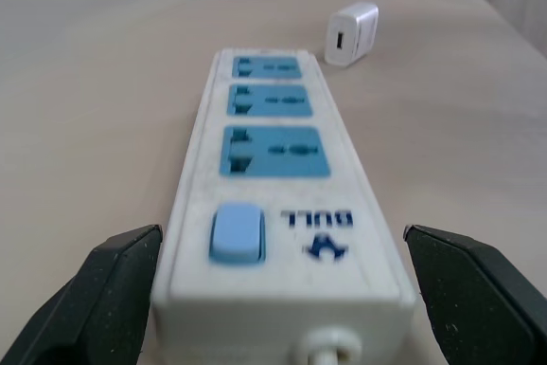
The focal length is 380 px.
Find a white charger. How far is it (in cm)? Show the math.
Location: (353, 35)
Edge pixels: (345, 67), (356, 3)
Span in pixels = √((356 - 345)² + (67 - 3)²) = 65 px
Actual span ≈ 4.6 cm
Distance = focal length × actual span / span in pixels = 380 × 4.6 / 65 = 26.9 cm
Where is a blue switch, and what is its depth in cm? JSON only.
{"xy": [235, 234], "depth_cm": 9.3}
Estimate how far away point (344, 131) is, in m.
0.146
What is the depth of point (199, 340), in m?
0.090
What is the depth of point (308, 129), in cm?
14.4
